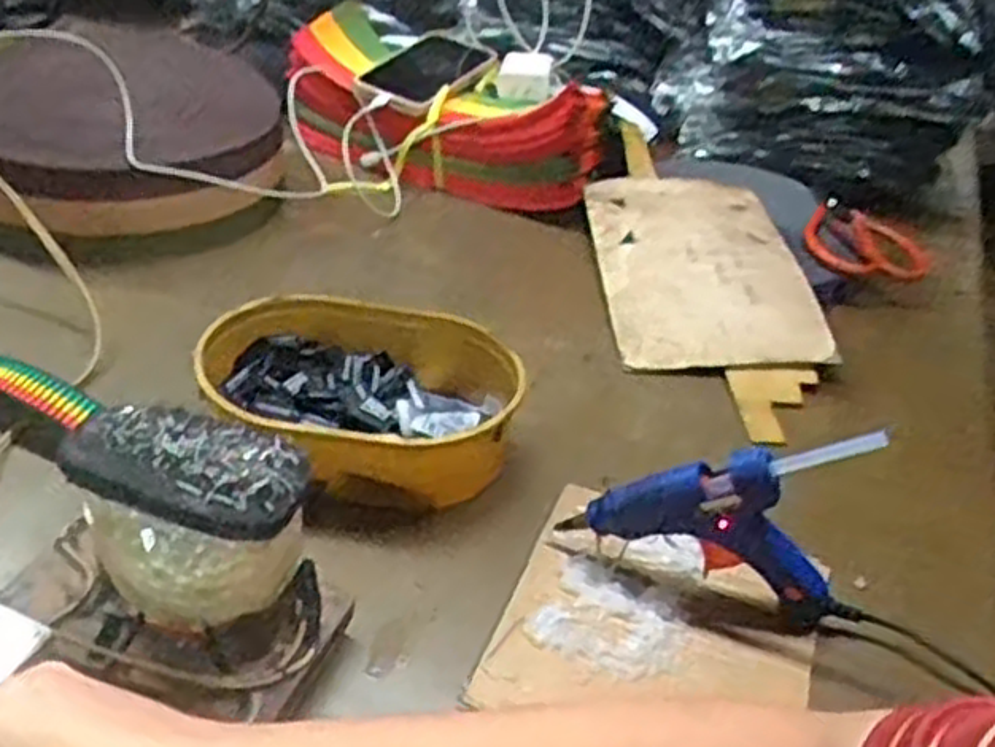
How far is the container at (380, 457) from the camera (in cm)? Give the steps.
Edges: (193, 350), (524, 399)
Physical size ≈ 20.4 cm
Size in pixels = √((524 − 193)² + (399 − 350)²) = 335 px
Focal length ≈ 1020 px
Depth = focal length × physical size ÷ size in pixels = 1020 × 20.4 ÷ 335 = 62.1 cm
